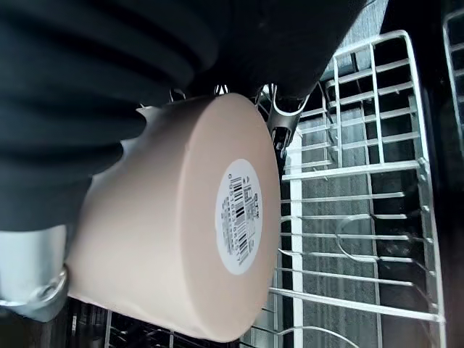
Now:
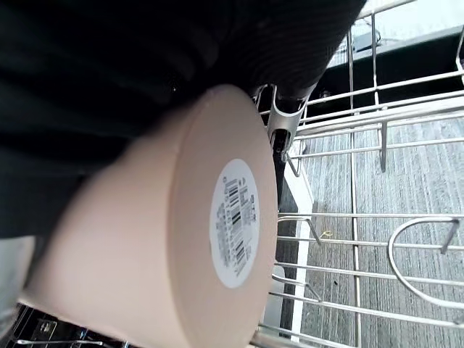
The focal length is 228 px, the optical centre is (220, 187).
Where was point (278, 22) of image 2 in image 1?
on the gripper
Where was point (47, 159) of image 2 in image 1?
on the gripper
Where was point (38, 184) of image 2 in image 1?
on the gripper
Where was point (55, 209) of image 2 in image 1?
on the gripper
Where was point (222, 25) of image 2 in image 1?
on the gripper
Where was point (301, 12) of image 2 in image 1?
on the gripper
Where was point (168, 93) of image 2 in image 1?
on the gripper
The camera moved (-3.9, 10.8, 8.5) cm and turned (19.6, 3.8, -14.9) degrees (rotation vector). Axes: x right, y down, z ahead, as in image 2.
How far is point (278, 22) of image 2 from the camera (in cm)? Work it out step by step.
Same point in image 1: it moves with the camera, so can't triangulate
Depth by eye ≈ 5.9 cm
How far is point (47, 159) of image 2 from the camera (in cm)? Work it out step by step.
Same point in image 1: it moves with the camera, so can't triangulate
Depth by eye ≈ 4.8 cm
